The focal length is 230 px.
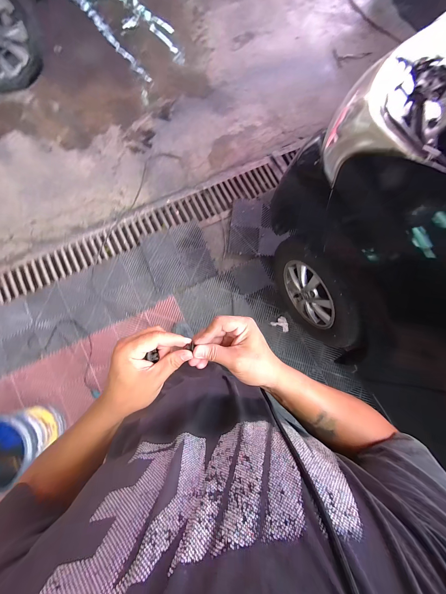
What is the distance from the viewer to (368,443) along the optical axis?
0.326 meters

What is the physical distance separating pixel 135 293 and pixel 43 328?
21.25 inches

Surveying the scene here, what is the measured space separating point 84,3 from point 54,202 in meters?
1.416

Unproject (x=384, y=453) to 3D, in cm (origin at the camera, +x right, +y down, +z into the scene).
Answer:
(21.0, 20.4, 29.8)

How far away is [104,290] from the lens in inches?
53.96

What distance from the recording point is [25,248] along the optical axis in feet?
4.556

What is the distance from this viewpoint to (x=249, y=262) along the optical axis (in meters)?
1.470

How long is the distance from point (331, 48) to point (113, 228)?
85.35 inches

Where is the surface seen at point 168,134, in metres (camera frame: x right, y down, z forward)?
(-0.374, -1.122, 1.582)

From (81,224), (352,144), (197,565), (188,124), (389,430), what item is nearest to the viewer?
(197,565)

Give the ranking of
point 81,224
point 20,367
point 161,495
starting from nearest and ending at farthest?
point 161,495 → point 20,367 → point 81,224

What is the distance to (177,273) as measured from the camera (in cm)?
141.9

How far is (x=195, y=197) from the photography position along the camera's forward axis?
1.573m

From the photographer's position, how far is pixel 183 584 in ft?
0.514

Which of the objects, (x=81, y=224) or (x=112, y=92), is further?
(x=112, y=92)

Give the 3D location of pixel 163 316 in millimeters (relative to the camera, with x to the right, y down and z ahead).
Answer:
(-357, 116, 1377)

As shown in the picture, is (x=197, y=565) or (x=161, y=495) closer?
(x=197, y=565)

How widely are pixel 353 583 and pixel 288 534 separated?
4.5cm

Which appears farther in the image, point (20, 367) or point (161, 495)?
point (20, 367)

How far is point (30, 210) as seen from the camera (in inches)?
56.12

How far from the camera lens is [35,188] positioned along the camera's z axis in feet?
4.756

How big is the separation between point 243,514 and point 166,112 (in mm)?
2088

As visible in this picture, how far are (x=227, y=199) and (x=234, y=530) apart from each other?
1.627 m
